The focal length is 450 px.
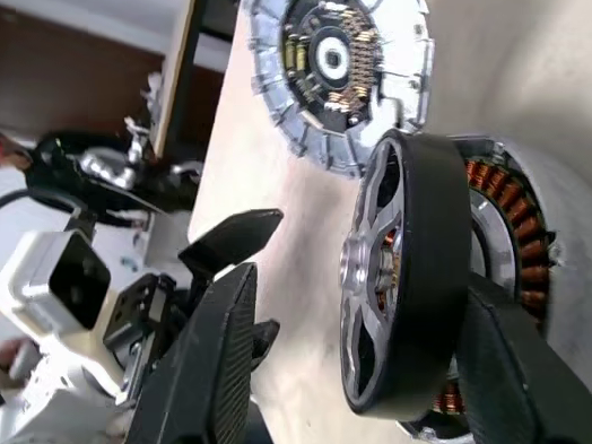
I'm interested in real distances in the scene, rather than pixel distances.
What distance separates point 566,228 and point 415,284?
0.05 metres

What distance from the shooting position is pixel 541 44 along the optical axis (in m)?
0.15

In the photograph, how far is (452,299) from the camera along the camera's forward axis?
81 mm

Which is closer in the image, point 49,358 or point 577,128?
point 577,128

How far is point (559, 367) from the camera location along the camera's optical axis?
0.215 ft

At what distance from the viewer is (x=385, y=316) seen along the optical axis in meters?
0.09

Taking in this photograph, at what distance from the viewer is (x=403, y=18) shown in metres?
0.14

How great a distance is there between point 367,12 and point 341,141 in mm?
49

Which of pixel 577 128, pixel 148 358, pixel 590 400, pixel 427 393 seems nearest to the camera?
pixel 590 400

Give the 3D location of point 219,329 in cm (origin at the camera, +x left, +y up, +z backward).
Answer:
(1.2, -1.8, -7.4)

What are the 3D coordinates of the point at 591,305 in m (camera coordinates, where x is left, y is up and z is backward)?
(-0.071, -0.020, -0.107)

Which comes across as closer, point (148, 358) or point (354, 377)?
point (354, 377)

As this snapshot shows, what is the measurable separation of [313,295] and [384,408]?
0.17 metres

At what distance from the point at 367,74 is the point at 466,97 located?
43 mm

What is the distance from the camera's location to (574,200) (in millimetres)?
113

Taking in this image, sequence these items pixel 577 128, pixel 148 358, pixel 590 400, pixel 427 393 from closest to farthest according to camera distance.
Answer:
pixel 590 400
pixel 427 393
pixel 577 128
pixel 148 358

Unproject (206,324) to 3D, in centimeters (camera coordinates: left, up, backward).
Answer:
(1.5, -1.7, -7.5)

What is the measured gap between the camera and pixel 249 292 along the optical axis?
0.295ft

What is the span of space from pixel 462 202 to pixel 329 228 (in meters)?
0.17

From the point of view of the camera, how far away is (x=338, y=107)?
17.3 cm

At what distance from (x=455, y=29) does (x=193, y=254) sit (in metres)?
0.18

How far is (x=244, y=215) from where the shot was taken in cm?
24.9

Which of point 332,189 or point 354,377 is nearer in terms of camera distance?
point 354,377
